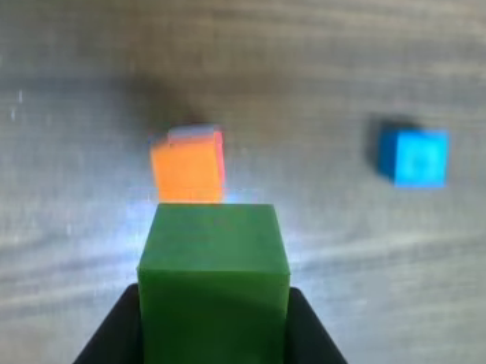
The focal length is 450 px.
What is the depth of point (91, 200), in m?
0.261
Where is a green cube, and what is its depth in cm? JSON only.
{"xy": [215, 268], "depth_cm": 7.6}
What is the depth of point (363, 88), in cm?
25.1
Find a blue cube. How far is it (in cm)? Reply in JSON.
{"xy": [412, 156], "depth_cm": 23.1}
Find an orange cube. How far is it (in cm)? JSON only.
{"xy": [188, 155], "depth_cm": 19.0}
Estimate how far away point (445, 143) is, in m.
0.228
